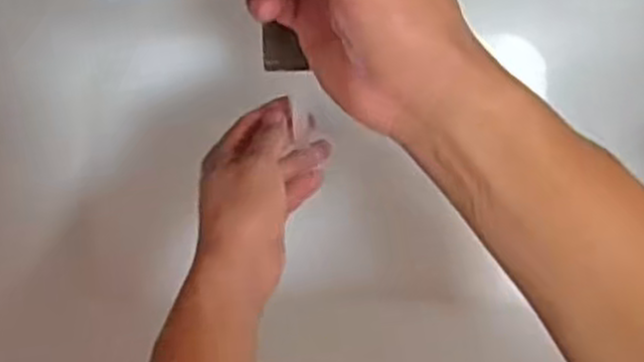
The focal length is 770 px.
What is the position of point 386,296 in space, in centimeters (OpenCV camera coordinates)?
(5.1, 9.8, 66.5)

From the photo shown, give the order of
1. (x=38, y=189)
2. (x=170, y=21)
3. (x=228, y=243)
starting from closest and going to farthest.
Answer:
1. (x=228, y=243)
2. (x=38, y=189)
3. (x=170, y=21)

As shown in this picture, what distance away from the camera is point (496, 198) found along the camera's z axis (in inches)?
13.36

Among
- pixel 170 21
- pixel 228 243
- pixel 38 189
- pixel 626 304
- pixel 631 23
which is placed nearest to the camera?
pixel 626 304

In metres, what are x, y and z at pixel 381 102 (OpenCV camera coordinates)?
(0.025, -0.035, 0.350)

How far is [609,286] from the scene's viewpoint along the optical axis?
0.32 m

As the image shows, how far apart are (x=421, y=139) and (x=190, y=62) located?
1.689 ft

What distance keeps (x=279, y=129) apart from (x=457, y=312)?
22.5 centimetres

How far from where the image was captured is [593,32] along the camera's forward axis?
672 mm

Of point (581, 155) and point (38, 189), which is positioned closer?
point (581, 155)

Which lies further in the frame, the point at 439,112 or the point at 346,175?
the point at 346,175

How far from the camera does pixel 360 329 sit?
66.8cm

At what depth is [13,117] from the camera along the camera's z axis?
726 millimetres

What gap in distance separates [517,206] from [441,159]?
0.04m

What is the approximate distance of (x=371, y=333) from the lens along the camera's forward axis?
0.67 metres

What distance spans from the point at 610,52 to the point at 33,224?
1.755 feet

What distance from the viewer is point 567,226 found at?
1.078ft

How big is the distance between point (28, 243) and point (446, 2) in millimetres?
523

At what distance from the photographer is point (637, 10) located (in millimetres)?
639

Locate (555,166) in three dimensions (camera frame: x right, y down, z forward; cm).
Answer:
(9.4, -0.6, 33.3)

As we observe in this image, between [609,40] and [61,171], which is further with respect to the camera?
[61,171]

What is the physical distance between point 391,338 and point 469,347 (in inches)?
2.52

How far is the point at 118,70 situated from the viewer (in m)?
0.80
